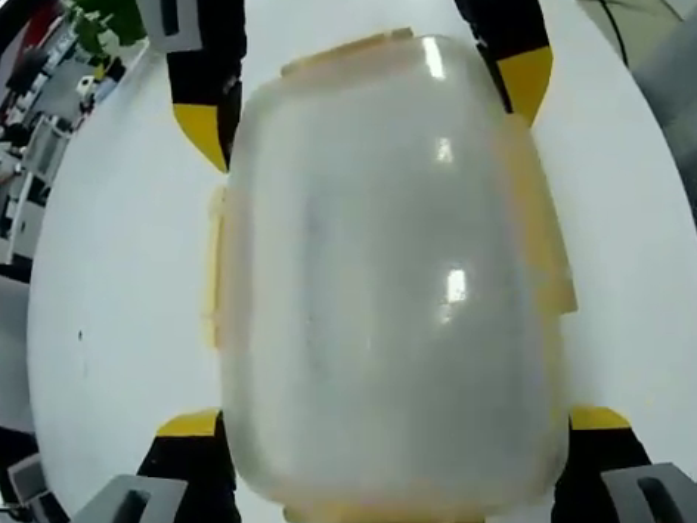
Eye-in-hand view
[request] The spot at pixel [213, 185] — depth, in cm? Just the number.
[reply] 23.1
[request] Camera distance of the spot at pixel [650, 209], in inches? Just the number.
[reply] 4.4
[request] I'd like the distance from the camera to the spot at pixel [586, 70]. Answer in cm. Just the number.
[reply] 14.1
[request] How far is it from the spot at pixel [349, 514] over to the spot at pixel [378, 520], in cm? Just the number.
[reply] 1.1
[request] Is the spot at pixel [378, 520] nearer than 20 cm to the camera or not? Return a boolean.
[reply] true
